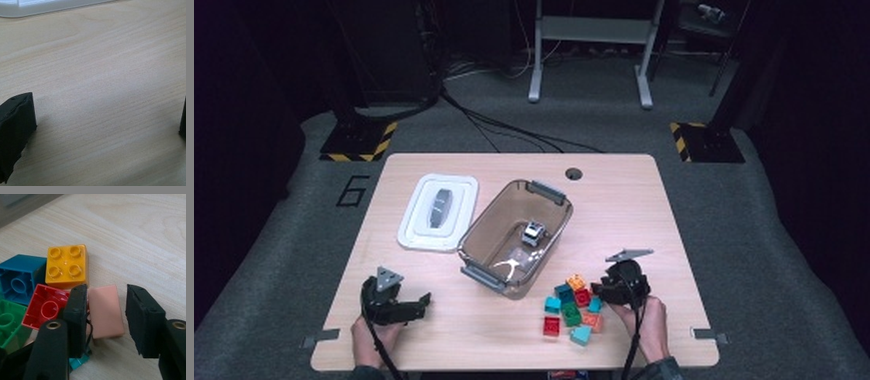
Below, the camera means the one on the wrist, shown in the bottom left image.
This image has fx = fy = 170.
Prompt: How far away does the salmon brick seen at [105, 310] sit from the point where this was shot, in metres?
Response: ~0.094 metres

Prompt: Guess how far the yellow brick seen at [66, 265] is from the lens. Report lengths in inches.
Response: ~5.2 inches

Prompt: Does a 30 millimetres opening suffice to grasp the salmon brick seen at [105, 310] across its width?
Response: Yes

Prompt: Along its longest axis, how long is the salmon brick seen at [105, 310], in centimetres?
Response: ~2.8 centimetres

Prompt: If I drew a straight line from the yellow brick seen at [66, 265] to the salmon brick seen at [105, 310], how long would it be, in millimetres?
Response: ~55 millimetres

